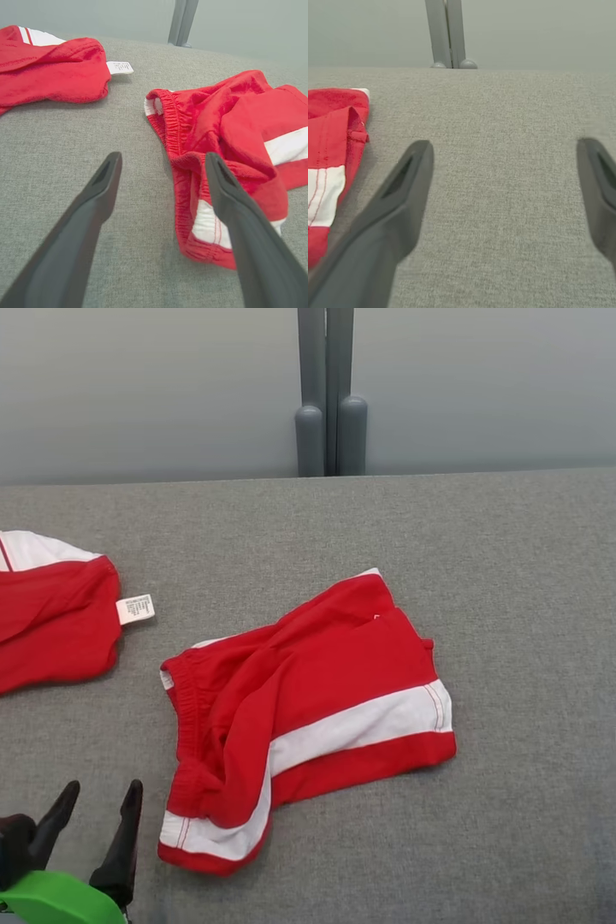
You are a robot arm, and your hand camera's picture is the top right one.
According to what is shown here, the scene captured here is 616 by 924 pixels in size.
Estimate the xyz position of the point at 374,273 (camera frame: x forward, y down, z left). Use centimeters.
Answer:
(7.3, 2.3, 1.6)

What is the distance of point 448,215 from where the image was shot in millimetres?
249

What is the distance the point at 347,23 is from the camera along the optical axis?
2.541 ft

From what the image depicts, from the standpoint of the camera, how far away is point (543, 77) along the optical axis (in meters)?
0.423

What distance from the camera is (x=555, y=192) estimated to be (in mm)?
257

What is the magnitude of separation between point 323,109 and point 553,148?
0.666 feet

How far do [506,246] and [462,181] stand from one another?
0.209 feet

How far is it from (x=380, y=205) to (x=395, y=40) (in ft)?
2.464

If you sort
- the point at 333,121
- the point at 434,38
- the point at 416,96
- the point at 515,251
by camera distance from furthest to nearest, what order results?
the point at 434,38
the point at 416,96
the point at 333,121
the point at 515,251

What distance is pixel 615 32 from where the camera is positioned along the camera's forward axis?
681 millimetres

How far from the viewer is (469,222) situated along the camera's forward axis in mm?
243

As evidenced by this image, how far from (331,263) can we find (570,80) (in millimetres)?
389

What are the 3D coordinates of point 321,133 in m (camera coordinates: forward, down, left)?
(0.274, -0.015, 0.102)

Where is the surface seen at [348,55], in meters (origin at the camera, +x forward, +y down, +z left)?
(0.822, -0.224, 0.255)

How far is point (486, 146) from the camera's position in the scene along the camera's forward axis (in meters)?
0.304

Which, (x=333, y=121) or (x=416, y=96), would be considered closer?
(x=333, y=121)

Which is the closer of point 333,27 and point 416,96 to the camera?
point 416,96

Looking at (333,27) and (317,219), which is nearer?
(317,219)

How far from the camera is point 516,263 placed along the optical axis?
8.56 inches

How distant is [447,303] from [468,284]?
1.6 cm

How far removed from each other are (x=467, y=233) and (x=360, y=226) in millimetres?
162

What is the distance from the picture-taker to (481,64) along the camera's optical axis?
787mm

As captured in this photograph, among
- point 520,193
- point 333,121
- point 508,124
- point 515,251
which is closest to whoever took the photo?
point 515,251
